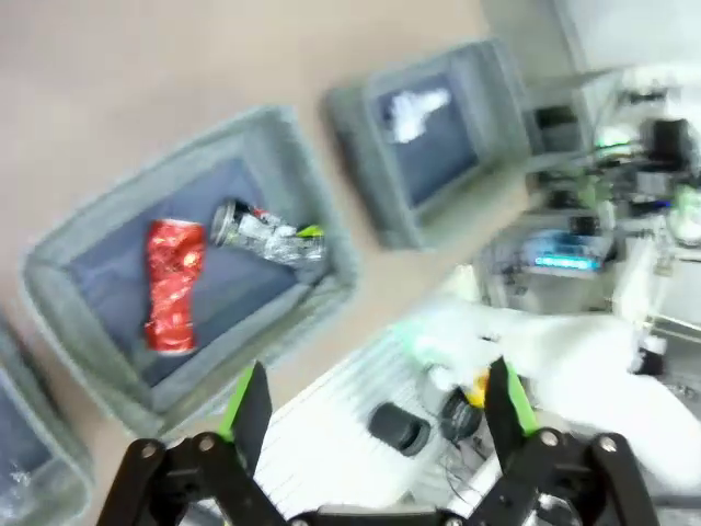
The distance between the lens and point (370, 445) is 76.1 cm.
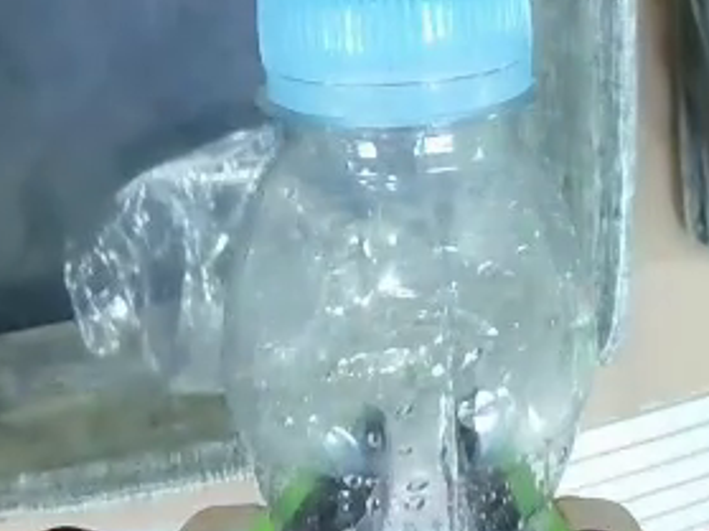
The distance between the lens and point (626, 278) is 31.3 cm.
